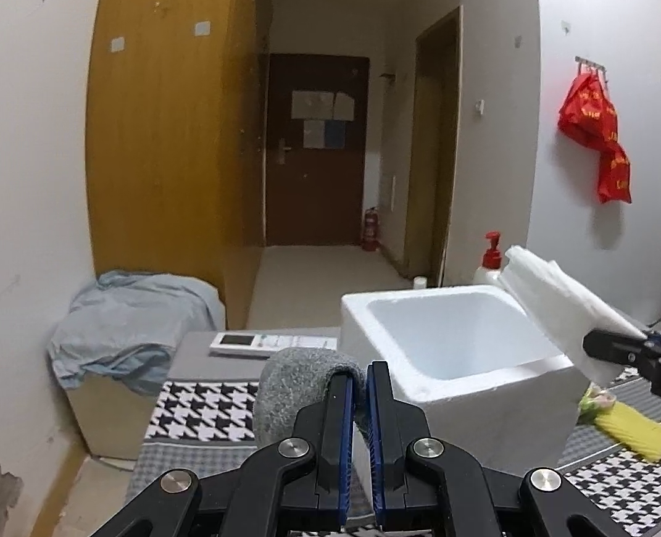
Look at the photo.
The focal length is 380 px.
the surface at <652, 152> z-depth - 1.42 meters
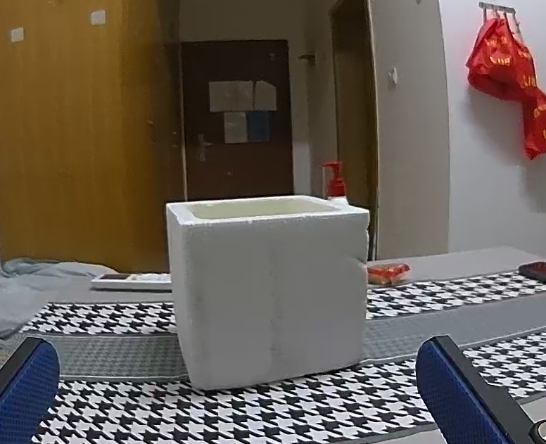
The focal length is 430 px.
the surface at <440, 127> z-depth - 1.66 meters
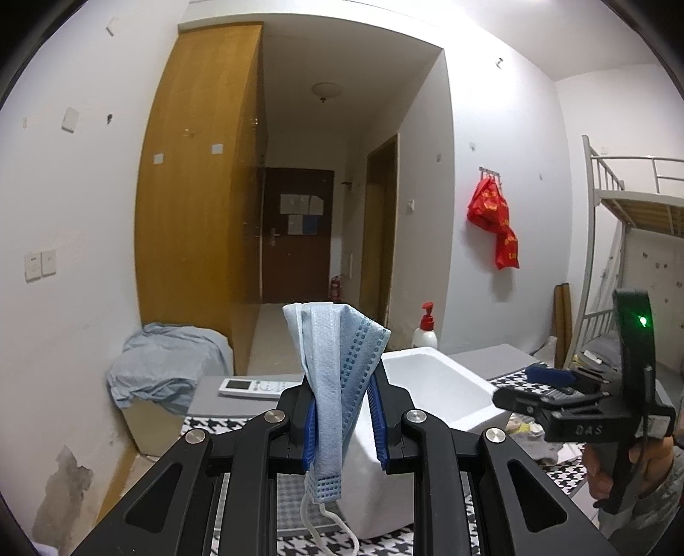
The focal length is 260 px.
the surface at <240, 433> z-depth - 0.06 meters
